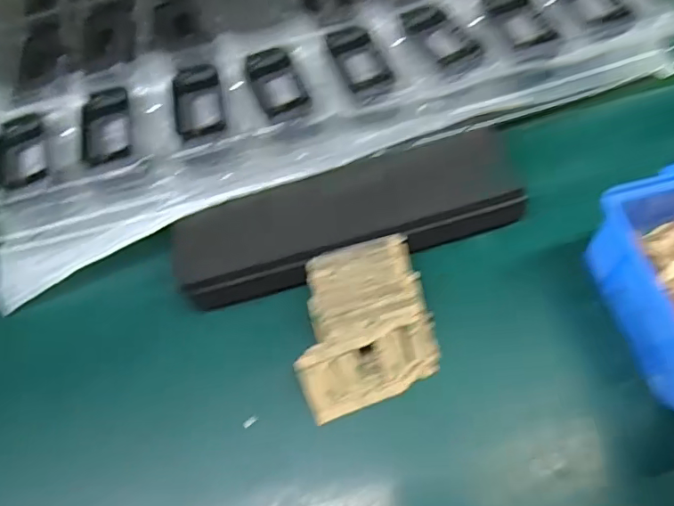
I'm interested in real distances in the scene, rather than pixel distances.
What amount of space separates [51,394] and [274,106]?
272 millimetres

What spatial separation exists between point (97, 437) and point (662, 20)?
50.5cm

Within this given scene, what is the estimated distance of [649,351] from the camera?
25.5cm

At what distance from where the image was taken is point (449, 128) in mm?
330

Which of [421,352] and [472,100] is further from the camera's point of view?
[472,100]

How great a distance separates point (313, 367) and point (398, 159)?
13.9 centimetres

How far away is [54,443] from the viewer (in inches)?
15.09

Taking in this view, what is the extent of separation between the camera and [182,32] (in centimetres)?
38.3

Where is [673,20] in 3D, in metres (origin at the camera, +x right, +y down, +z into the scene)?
(0.220, -0.151, 0.312)

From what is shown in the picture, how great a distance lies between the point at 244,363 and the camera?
454 millimetres

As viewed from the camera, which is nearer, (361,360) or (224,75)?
(361,360)

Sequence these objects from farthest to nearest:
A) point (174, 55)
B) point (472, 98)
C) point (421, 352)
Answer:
1. point (174, 55)
2. point (472, 98)
3. point (421, 352)

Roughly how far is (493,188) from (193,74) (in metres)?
0.22

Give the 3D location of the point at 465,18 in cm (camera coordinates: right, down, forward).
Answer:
(9.1, -16.5, 34.6)

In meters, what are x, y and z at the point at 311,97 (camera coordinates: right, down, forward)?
(-0.017, -0.103, 0.333)

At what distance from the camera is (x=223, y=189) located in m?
0.33

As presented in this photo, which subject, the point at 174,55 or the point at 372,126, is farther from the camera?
the point at 174,55

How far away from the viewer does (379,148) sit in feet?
1.08

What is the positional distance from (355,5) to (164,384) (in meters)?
0.34

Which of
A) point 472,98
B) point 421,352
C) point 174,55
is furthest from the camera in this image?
point 174,55

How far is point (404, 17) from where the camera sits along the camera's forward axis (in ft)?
1.17

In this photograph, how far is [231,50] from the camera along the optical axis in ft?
1.18
